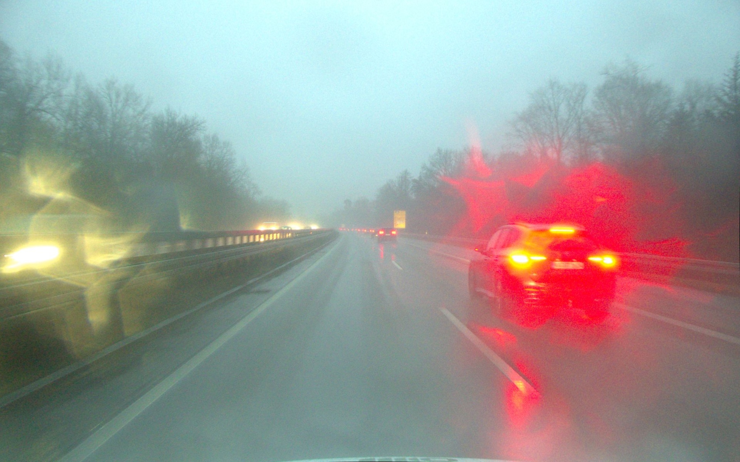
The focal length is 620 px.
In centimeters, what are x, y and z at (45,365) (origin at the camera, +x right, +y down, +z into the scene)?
(-331, 132, 622)

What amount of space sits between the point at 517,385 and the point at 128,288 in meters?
7.24

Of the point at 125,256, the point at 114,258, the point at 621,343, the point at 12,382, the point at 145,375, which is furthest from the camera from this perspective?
the point at 125,256

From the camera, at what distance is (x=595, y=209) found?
898 cm

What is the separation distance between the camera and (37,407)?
5.23 metres

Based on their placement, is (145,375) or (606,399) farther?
(145,375)

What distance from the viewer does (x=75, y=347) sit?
710 centimetres

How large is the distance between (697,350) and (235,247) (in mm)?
15412

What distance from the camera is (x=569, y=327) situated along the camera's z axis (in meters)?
8.90

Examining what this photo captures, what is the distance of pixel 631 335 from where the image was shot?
8820 millimetres

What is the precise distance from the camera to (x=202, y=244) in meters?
16.2

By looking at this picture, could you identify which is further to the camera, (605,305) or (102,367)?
(605,305)

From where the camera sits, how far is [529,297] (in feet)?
29.5

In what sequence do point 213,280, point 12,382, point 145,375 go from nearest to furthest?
point 12,382 < point 145,375 < point 213,280

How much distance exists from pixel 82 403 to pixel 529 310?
5950 mm

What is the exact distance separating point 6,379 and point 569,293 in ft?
22.8

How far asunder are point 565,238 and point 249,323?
200 inches

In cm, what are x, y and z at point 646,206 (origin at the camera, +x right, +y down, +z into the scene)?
(385, -28, 884)

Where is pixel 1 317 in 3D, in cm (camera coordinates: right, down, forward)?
(-377, 87, 626)

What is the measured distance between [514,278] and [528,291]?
29 centimetres

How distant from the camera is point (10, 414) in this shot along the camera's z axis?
4975mm

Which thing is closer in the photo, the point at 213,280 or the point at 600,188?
the point at 600,188

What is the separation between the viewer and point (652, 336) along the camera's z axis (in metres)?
8.79
